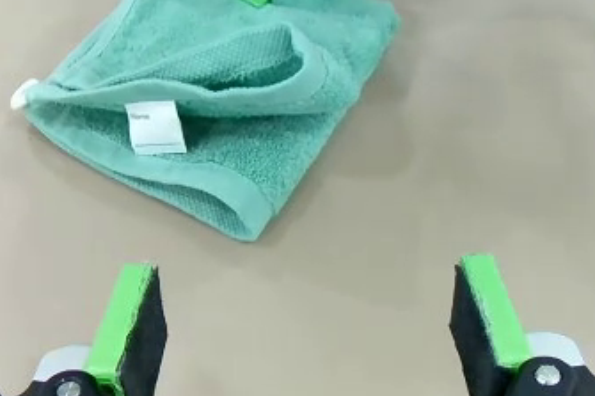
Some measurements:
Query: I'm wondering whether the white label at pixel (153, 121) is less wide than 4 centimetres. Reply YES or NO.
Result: YES.
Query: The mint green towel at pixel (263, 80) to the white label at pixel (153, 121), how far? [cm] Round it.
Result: 7 centimetres.
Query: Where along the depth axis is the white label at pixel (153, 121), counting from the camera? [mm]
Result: 341 millimetres.
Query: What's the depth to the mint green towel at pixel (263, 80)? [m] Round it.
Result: 0.36 metres.
